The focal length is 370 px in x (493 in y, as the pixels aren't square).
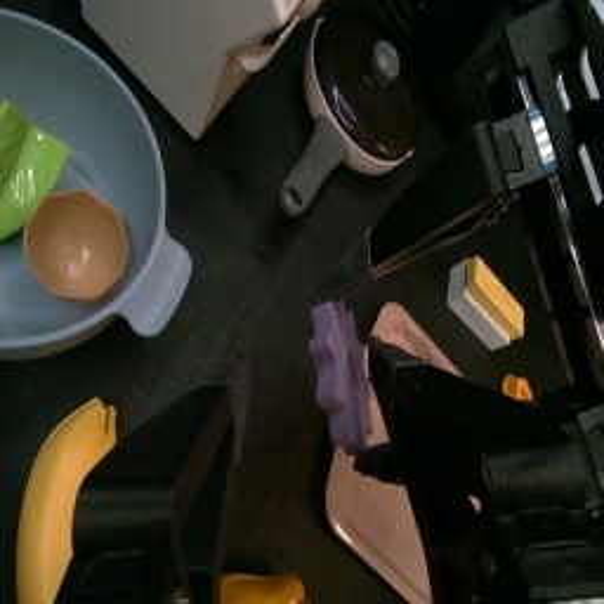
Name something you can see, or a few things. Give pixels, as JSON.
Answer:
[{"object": "gear", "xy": [350, 378]}, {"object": "small black pan", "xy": [364, 95]}, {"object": "yellow block", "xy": [484, 303]}, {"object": "grey-blue bowl", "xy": [130, 296]}, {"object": "banana", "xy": [60, 484]}]

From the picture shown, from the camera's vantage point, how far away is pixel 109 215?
186 mm
